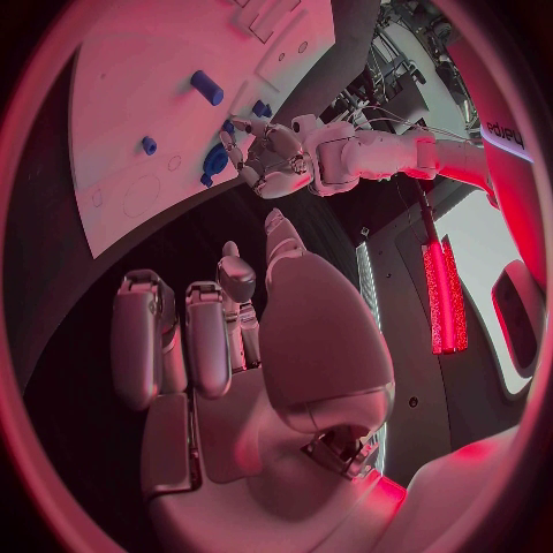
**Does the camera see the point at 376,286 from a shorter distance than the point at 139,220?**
no

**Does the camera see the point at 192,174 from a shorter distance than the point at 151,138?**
no

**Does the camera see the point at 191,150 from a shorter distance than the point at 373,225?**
yes

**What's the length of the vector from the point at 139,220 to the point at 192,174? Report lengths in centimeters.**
11.5cm

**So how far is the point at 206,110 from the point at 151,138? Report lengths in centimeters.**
9.1cm

